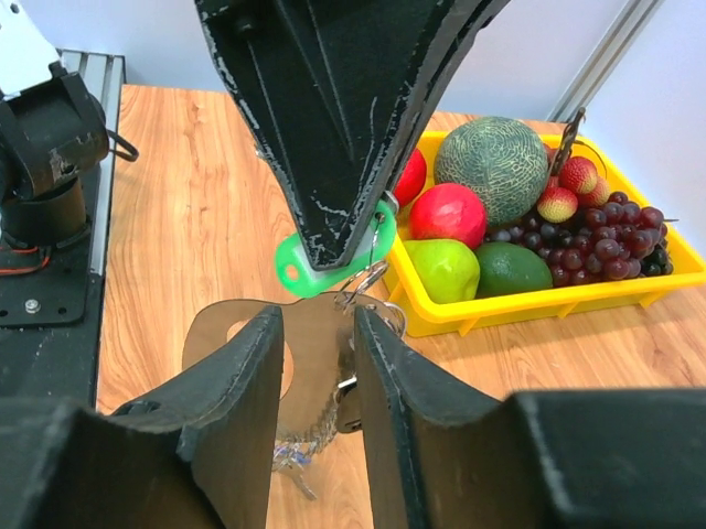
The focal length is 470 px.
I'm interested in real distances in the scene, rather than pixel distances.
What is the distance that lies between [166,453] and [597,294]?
48.2 cm

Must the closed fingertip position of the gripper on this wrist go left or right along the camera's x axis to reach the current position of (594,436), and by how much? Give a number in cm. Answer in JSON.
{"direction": "right", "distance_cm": 3.2}

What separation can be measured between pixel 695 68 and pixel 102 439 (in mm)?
837

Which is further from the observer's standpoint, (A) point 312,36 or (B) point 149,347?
(B) point 149,347

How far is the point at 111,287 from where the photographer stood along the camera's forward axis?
15.33 inches

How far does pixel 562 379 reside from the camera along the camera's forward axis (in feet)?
1.519

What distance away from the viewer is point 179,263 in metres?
0.422

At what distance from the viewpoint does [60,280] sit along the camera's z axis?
369 mm

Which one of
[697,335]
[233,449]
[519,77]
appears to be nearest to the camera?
[233,449]

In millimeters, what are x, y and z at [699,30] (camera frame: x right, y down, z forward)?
(462, -313, 655)

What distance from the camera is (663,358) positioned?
1.707ft

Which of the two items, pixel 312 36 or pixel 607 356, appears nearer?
pixel 312 36

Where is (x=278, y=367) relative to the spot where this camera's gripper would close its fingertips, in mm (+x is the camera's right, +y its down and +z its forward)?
(-6, 13, -13)

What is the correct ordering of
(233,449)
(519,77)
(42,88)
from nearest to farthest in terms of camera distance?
(233,449) < (42,88) < (519,77)

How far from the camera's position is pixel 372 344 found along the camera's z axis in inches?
4.52

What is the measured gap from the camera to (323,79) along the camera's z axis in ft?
0.411

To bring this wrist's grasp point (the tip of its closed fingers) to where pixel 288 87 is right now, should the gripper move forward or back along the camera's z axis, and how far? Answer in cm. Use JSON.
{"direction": "back", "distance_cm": 1.8}

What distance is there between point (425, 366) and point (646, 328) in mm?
548

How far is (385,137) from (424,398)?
7.2 cm

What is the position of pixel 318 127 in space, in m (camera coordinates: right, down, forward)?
(-0.010, -0.039, 0.132)

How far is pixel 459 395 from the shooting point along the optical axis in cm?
7.9

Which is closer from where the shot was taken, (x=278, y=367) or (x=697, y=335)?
(x=278, y=367)

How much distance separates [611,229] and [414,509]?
1.574ft

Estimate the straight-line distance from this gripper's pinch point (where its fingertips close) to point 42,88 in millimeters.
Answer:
271

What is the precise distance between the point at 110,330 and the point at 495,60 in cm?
66.3

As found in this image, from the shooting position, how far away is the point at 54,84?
299 mm

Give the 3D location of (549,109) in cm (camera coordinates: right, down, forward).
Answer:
(34.2, -27.1, 84.2)
